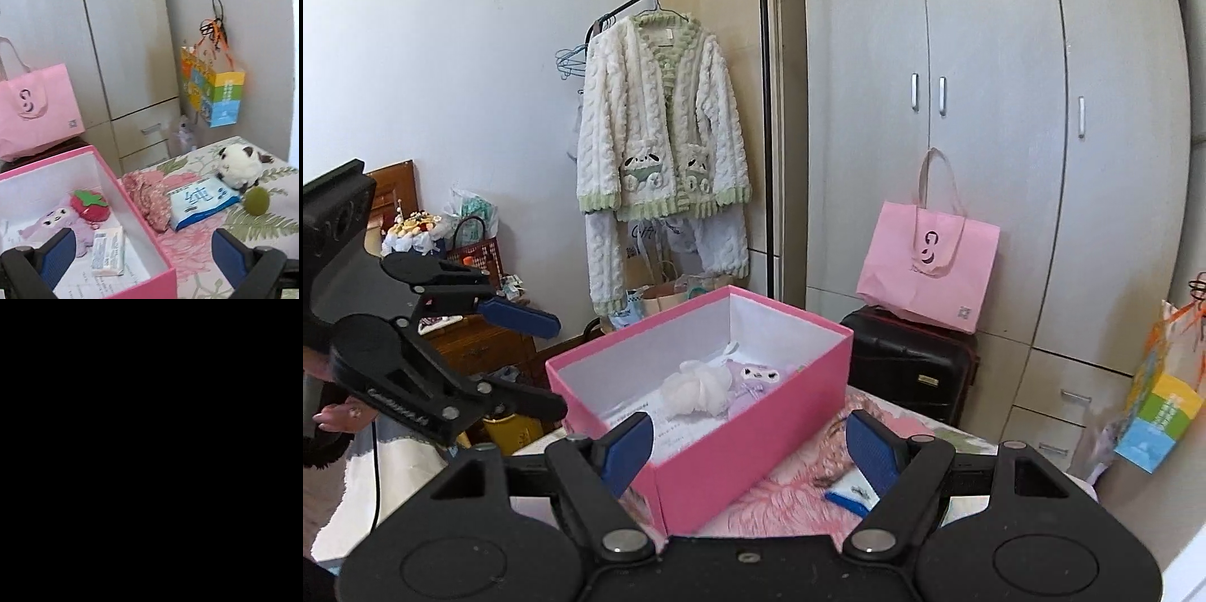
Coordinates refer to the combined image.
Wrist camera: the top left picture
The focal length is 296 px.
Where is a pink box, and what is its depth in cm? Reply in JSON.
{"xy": [137, 291], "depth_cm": 23.3}
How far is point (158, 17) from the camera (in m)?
1.12
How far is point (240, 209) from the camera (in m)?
0.45
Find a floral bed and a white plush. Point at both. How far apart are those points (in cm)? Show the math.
Floral bed: at (276, 221), depth ≈ 40.8 cm
White plush: at (240, 162), depth ≈ 45.4 cm
Offset in the image plane ≈ 10.1 cm
Depth offset = 45.4 - 40.8 = 4.6 cm
Total distance = √(offset in the image plane² + depth offset²) = √(10.1² + 4.6²) = 11.1 cm
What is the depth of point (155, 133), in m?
1.36
